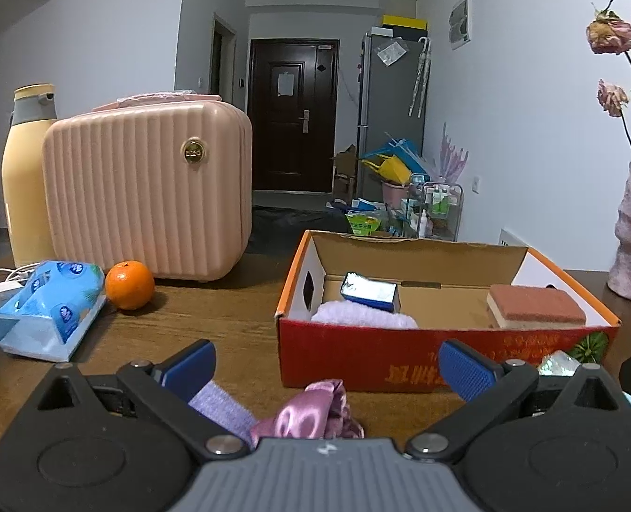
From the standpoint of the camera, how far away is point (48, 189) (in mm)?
385

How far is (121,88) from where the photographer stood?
2.220m

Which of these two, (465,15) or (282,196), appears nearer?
(465,15)

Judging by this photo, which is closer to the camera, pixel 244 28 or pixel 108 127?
pixel 108 127

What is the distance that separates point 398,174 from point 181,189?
88.44 inches

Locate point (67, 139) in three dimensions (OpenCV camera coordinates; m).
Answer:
(-0.330, -0.154, 0.362)

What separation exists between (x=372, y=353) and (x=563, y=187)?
3.582 feet

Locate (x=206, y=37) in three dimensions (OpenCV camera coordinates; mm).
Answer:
(-1016, -1994, 2660)

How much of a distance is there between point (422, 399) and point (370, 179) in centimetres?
272.2

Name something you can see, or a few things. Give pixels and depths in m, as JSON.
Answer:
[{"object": "pink satin scrunchie", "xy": [314, 415], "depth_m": 0.184}, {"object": "blue packet", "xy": [370, 295], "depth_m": 0.328}, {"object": "table", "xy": [218, 314], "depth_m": 0.387}, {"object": "pink case", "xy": [150, 192], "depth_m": 0.393}, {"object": "sponge", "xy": [535, 304], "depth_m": 0.293}, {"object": "lilac pouch", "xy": [222, 408], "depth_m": 0.211}]

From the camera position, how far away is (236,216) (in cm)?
43.0

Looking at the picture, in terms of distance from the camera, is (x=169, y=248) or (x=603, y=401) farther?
(x=169, y=248)

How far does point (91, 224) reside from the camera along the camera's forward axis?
40.7 centimetres

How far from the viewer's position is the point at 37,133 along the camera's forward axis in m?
0.395

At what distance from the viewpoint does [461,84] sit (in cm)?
186.3

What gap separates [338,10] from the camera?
3731 millimetres

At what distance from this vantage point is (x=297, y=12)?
12.353 ft

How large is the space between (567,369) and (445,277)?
0.266m
